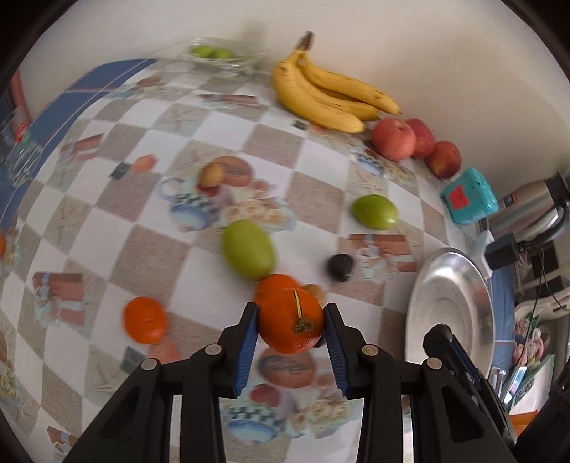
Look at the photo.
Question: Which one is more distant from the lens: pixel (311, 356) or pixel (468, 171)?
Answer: pixel (468, 171)

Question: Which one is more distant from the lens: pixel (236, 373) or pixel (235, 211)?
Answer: pixel (235, 211)

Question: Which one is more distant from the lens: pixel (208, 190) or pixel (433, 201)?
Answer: pixel (433, 201)

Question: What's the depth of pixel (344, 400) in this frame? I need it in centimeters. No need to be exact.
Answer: 16 cm

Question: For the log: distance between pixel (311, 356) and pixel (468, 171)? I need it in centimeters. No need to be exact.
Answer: 37 cm

